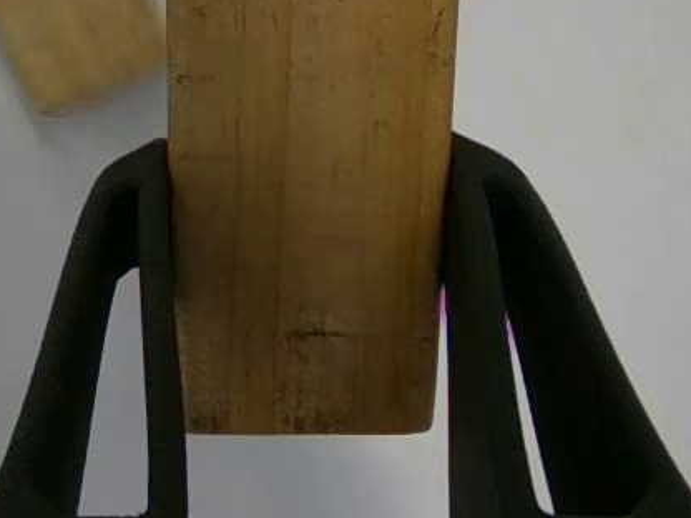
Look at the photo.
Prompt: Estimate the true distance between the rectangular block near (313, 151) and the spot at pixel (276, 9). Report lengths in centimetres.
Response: 1.7 centimetres

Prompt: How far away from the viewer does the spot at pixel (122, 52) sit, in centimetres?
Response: 20.6 centimetres

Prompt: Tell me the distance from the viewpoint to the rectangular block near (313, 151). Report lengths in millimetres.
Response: 125 millimetres

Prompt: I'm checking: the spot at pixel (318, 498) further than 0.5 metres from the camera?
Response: no

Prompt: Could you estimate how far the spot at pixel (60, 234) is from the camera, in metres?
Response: 0.248 metres

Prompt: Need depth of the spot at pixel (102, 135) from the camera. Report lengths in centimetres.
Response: 24.8 centimetres

